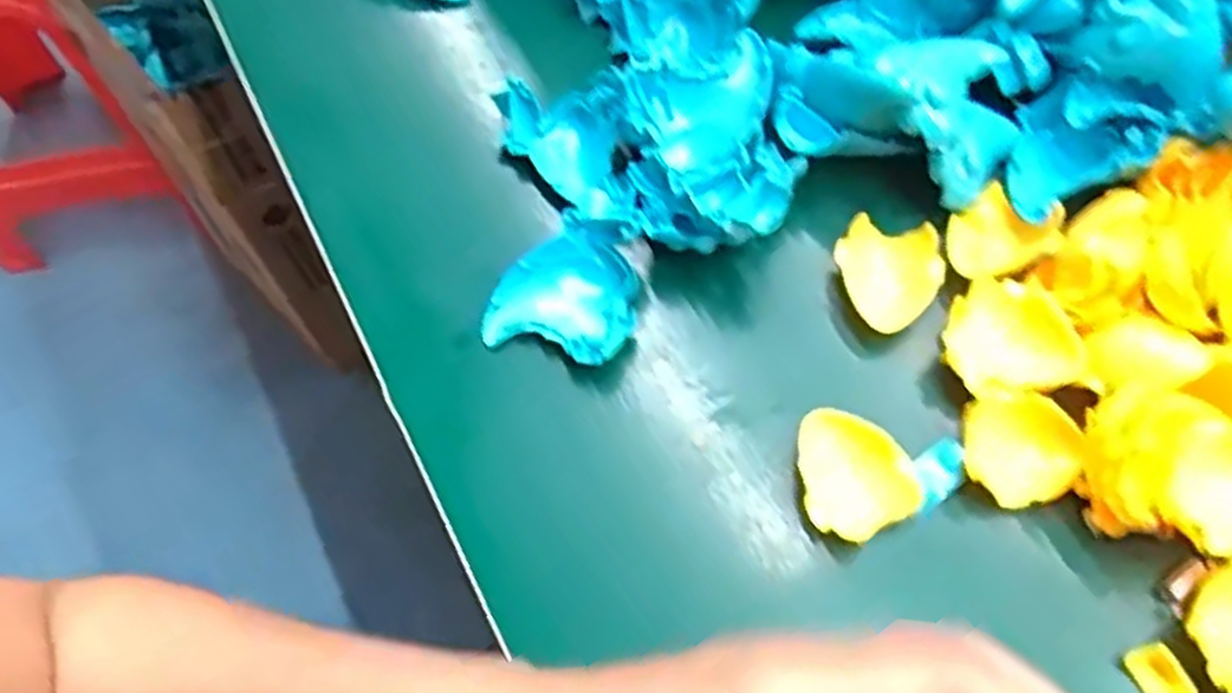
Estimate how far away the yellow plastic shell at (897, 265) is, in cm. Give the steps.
Endpoints: (867, 213), (868, 326)
Real span ≈ 4.4 cm
Span in pixels = √((868 - 867)² + (326 - 213)²) = 113 px
Focal length ≈ 890 px
Distance = focal length · real span / span in pixels = 890 · 4.4 / 113 = 34.7 cm
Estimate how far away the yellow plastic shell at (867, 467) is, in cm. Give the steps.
Endpoints: (858, 415), (858, 544)
Real span ≈ 4.6 cm
Span in pixels = 544 - 415 = 129 px
Distance = focal length · real span / span in pixels = 890 · 4.6 / 129 = 31.7 cm
